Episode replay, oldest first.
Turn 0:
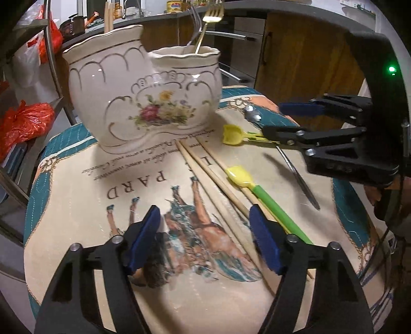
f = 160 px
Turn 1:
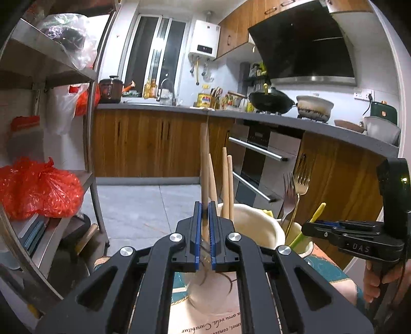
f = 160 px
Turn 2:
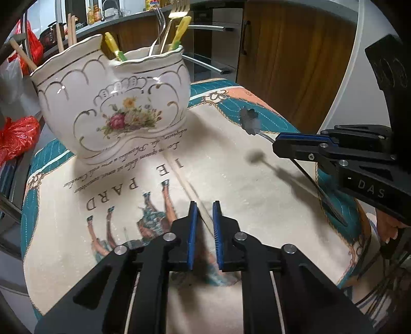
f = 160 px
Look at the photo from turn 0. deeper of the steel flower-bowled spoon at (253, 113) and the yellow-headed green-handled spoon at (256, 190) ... The steel flower-bowled spoon.
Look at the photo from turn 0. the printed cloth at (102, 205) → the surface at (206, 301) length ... 12.1 cm.
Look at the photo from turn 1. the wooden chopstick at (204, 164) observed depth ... 15.6 cm.
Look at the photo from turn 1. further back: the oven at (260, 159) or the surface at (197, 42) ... The surface at (197, 42).
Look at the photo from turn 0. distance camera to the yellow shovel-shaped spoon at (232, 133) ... 18.0 cm.
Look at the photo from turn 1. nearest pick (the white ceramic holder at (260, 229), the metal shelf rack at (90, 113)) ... The white ceramic holder.
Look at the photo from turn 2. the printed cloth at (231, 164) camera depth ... 16.0 cm.
